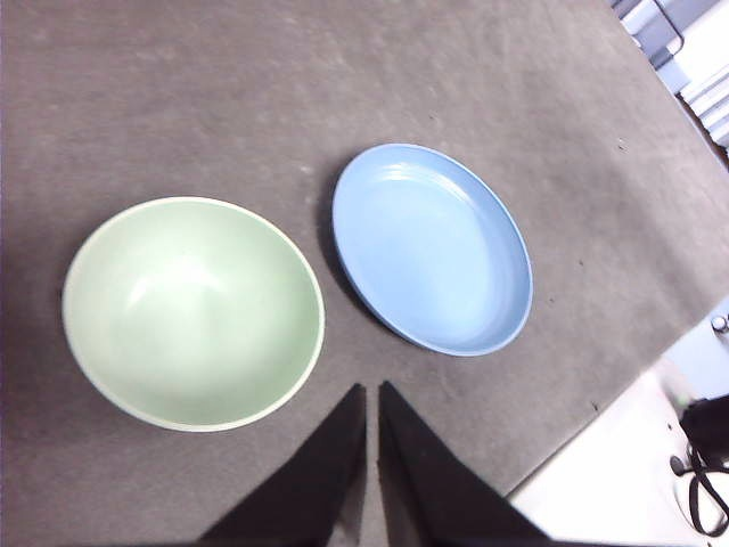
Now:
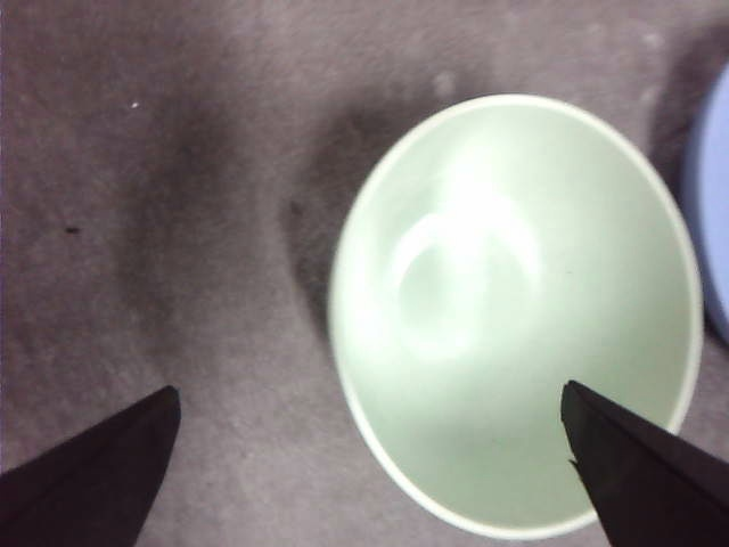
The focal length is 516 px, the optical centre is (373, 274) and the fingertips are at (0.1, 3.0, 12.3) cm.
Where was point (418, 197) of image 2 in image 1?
[132, 264]
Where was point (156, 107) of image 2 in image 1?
out of view
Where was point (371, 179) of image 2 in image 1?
[84, 248]
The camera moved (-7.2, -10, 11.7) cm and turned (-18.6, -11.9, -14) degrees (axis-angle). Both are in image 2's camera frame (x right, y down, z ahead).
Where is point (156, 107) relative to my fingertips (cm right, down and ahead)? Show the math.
Same point in image 1: out of view, so can't triangulate
Depth by eye ≈ 18.0 cm
Right of the camera = (x − centre x) × depth / focal length = (156 − 373) × 18.0 / 516 = -7.6 cm
Down from the camera = (y − centre y) × depth / focal length = (107 − 274) × 18.0 / 516 = -5.8 cm
From the fingertips = (right, down, depth) − fingertips = (-7.6, -5.8, 18.0) − (0.1, 3.0, 12.3) = (-7.7, -8.8, 5.7) cm
Between the fingers? no
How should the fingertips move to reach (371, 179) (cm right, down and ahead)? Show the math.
Same point in image 1: (84, 248)
Lens distortion: small
Corrected for the turn = (84, 248) rotated by (18.6, 11.9, 14) degrees = (228, 24)
Shift in y = 24 − 179 = -155 px
Pixels from centre = 24 − 274 = -250 px
Depth = (focal length × move down − pixels from centre × move ahead) / shift = (516 × (-10) − (-250) × 11.7) / (-155) = (-5160 − (-2925)) / (-155) = -2235 / (-155) = 14.4 cm
Right of the camera = (x − centre x) × depth / focal length = (371 − 373) × 14.4 / 516 = -0.1 cm
Down from the camera = (y − centre y) × depth / focal length = (179 − 274) × 14.4 / 516 = -2.7 cm
From the fingertips = (right, down, depth) − fingertips = (-0.1, -2.7, 14.4) − (0.1, 3.0, 12.3) = (-0.2, -5.7, 2.1) cm
Between the fingers? no
